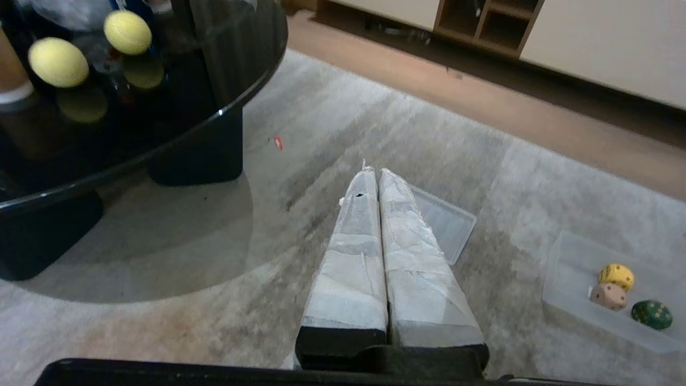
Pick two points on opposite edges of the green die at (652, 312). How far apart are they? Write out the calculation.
Physical span: about 5.7 cm
Opposite edges: (647, 325), (658, 301)
Span in pixels = sqrt((658 - 647)^2 + (325 - 301)^2) = 26 px
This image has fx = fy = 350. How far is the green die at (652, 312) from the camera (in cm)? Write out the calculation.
Depth = focal length * physical span / span in pixels = 350 * 5.7 / 26 = 76.7 cm
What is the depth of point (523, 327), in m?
0.75
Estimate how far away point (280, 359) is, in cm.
68.3
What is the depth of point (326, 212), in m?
0.93
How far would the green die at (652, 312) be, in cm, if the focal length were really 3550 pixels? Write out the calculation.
Depth = focal length * physical span / span in pixels = 3550 * 5.7 / 26 = 778.3 cm
